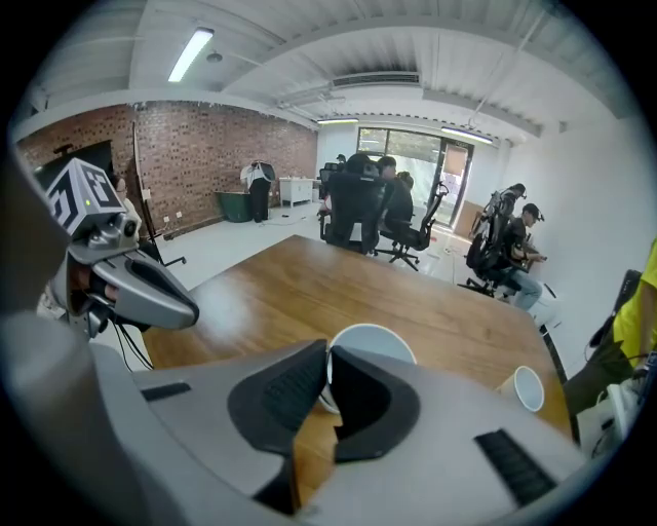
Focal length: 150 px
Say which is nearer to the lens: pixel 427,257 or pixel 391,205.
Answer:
pixel 391,205
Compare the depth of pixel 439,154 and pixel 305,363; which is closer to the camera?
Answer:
pixel 305,363
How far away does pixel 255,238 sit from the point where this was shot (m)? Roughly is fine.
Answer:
2.3m
